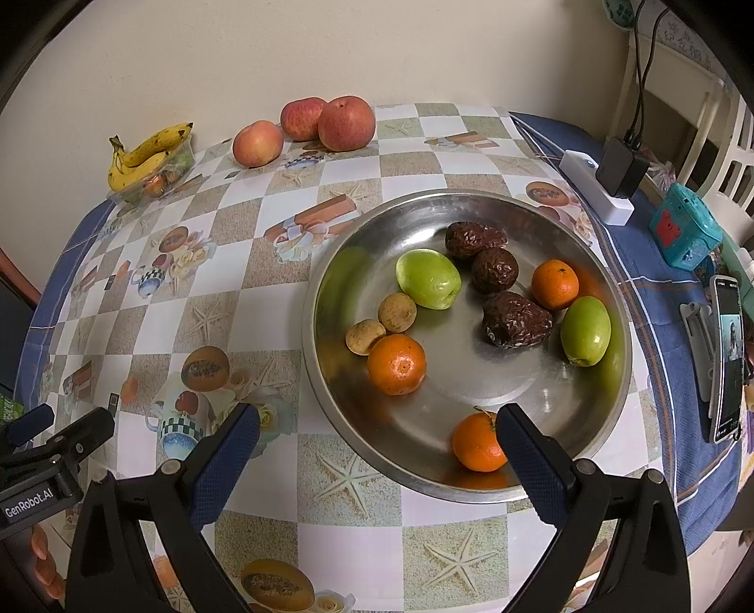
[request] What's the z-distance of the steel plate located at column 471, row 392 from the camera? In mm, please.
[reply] 181 mm.
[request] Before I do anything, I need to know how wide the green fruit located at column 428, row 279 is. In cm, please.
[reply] 4.9 cm.
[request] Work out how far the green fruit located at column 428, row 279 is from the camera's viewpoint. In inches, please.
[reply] 7.3 in.
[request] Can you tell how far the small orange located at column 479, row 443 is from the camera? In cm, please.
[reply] 14.1 cm.
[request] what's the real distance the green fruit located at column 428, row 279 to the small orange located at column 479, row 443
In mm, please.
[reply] 106 mm.
